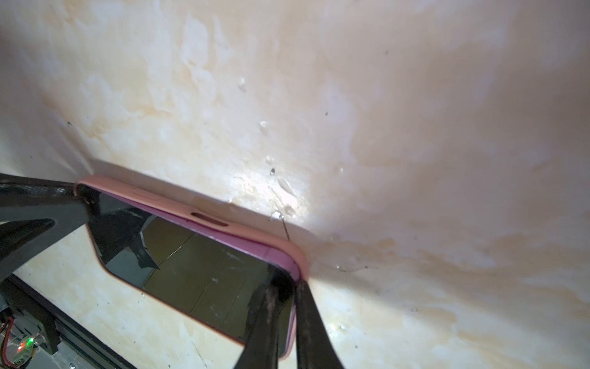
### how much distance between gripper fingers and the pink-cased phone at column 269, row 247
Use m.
0.021 m.

